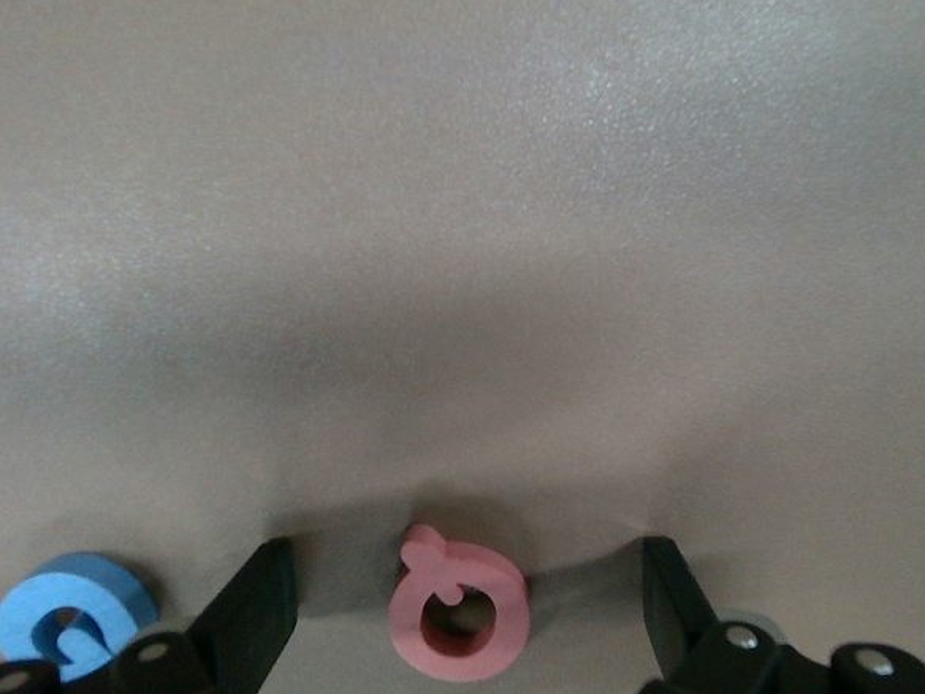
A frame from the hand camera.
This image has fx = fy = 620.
The gripper's vertical error to the pink letter at (461, 621), expressed in its own frame, is 0.8 cm down.
The arm's lateral step to align the jaws with the pink letter at (461, 621) is 0.1 cm to the left.
